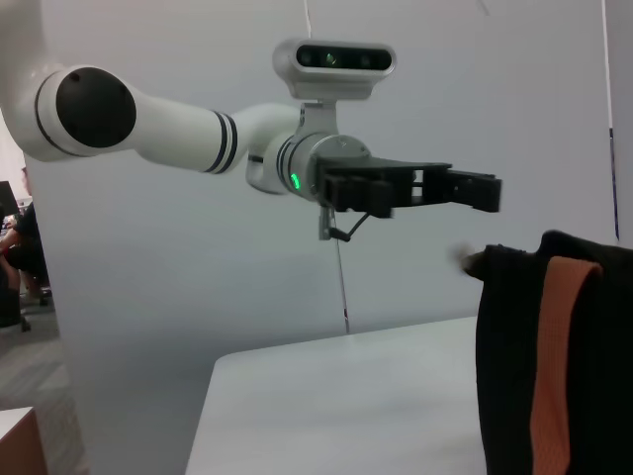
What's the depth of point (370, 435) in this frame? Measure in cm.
59.2 centimeters
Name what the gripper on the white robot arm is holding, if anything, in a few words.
nothing
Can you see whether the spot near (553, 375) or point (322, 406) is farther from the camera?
point (322, 406)
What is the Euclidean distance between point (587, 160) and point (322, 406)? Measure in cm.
49.3 centimeters
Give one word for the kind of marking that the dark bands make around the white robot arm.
stripes
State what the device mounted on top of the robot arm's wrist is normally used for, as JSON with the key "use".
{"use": "capturing images"}
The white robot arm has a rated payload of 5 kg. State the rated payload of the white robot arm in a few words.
5 kg
